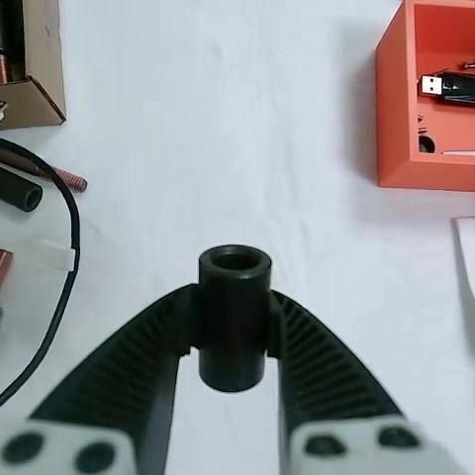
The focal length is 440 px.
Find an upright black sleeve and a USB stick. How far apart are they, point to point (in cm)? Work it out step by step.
Upright black sleeve: pixel (234, 283), depth ≈ 12.4 cm
USB stick: pixel (466, 88), depth ≈ 29.4 cm
Offset in the image plane ≈ 18.5 cm
Depth offset = 29.4 - 12.4 = 17.0 cm
Straight-line distance = sqrt(offset in the image plane^2 + depth offset^2) = sqrt(18.5^2 + 17.0^2) = 25.1 cm
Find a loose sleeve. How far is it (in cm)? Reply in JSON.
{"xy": [8, 187], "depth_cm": 26.6}
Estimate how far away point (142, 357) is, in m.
0.104
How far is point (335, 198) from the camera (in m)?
0.289
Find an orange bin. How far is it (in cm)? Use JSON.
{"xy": [397, 118], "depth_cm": 26.5}
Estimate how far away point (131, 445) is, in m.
0.076
